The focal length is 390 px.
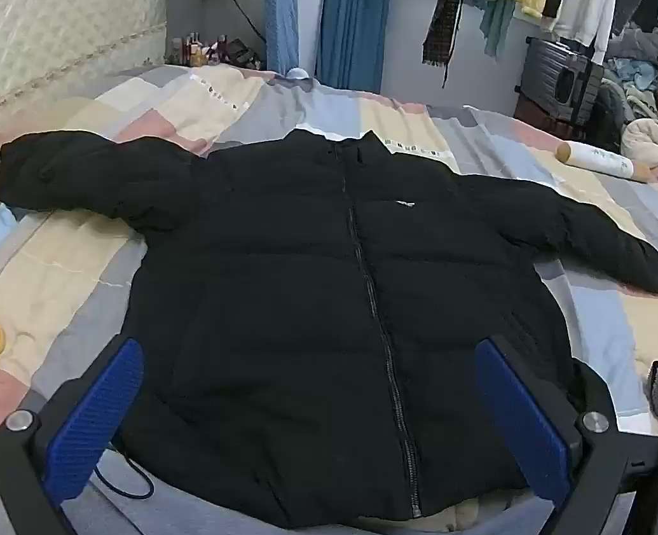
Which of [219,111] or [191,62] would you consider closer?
[219,111]

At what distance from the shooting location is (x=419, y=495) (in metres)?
0.24

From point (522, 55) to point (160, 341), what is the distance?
257.8 cm

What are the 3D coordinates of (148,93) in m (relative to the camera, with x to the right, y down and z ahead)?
(-0.411, -0.388, 0.757)

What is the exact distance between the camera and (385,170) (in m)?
0.62

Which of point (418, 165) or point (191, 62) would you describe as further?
point (191, 62)

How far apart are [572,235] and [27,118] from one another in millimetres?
1061

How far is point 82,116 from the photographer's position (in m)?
0.64

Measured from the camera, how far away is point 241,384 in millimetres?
329

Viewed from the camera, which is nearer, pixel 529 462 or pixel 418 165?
pixel 529 462

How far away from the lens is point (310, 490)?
252mm

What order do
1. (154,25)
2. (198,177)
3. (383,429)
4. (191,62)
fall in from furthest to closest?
(191,62)
(154,25)
(198,177)
(383,429)

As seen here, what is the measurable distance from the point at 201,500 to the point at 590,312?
0.58 meters

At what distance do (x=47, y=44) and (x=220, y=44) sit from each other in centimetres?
83.9

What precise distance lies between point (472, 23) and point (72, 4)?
2.17 m

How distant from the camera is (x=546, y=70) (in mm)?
1769

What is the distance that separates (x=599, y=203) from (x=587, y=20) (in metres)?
0.97

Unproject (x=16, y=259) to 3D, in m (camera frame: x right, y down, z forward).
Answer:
(-0.453, 0.003, 0.435)

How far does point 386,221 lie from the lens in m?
0.54

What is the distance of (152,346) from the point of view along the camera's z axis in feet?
1.17

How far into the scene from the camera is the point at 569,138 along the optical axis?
1.79 metres

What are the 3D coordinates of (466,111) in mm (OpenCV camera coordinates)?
(426, -461, 1065)

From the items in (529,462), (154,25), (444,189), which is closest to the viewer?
(529,462)
